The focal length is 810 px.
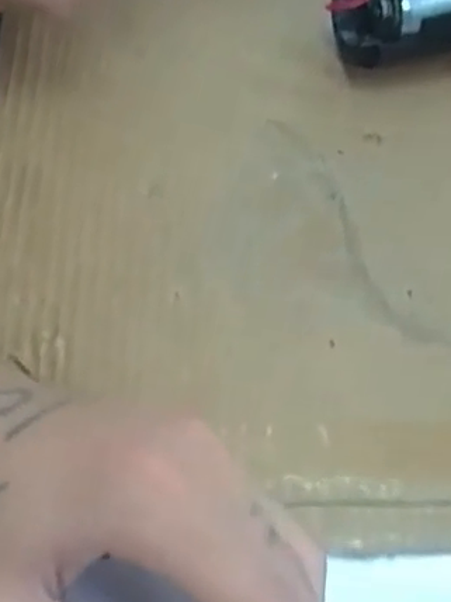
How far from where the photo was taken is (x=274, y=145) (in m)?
0.347

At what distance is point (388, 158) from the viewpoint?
34.9cm

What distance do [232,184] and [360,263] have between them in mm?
61

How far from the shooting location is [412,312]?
0.305 m

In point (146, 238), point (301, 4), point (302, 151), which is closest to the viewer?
point (146, 238)

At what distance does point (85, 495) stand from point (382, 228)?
181 mm

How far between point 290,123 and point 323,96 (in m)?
0.024

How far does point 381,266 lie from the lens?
1.024ft

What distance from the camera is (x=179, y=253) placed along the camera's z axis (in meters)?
0.311

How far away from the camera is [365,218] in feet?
1.074

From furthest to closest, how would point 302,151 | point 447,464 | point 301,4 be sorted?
point 301,4
point 302,151
point 447,464

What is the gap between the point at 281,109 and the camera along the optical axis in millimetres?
361

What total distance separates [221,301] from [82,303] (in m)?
0.051

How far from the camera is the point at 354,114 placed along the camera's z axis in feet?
1.193

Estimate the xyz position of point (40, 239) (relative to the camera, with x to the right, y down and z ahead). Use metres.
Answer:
(-0.070, -0.023, 0.312)

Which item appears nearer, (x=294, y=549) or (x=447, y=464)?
(x=294, y=549)

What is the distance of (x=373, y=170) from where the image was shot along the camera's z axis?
345mm

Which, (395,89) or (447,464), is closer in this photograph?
(447,464)

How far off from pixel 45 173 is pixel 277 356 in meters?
0.123

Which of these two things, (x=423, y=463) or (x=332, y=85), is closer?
(x=423, y=463)

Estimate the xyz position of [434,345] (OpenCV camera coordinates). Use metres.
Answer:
(0.077, 0.017, 0.299)

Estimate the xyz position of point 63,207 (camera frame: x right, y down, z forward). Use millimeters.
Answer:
(-63, -36, 321)

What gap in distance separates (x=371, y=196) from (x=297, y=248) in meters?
0.042
